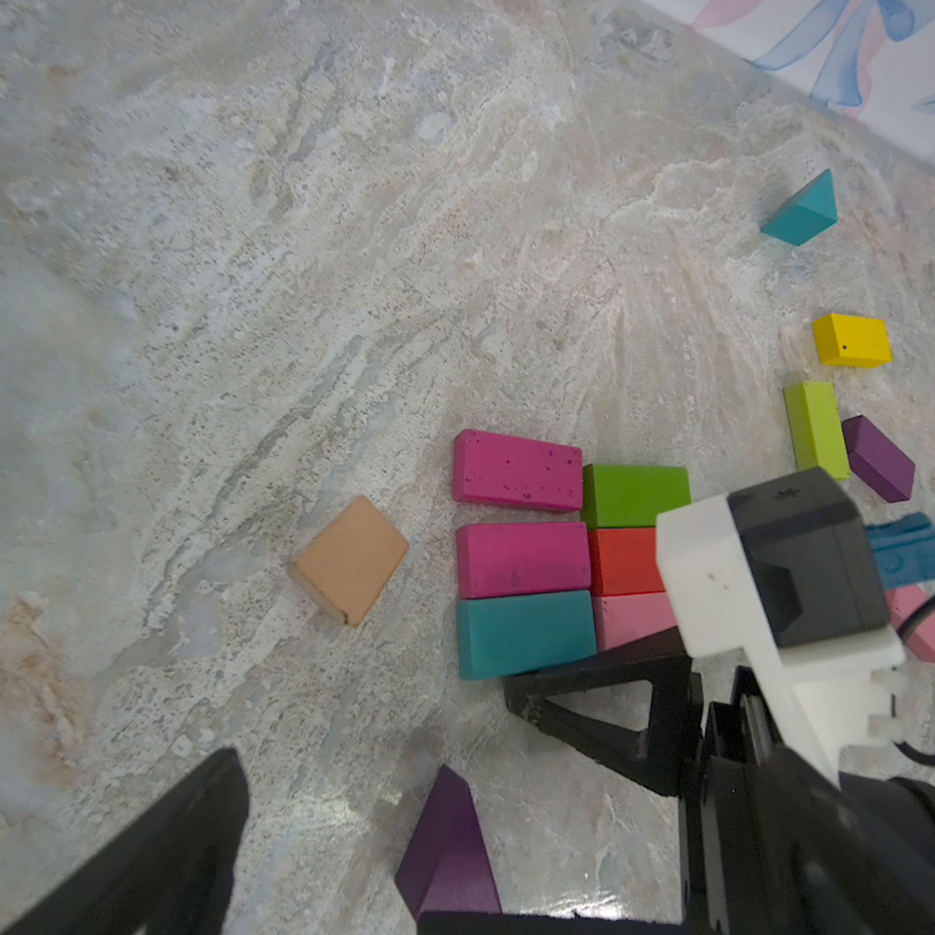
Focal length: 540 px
The distance separating the tan wooden prism from the fingertips is 11.2 centimeters.
To be level with the teal matte brick at pixel 521,635, the gripper must still advance 10.9 centimeters.
Measured at the fingertips, my distance to the magenta matte brick at pixel 521,560 is 13.9 centimeters.
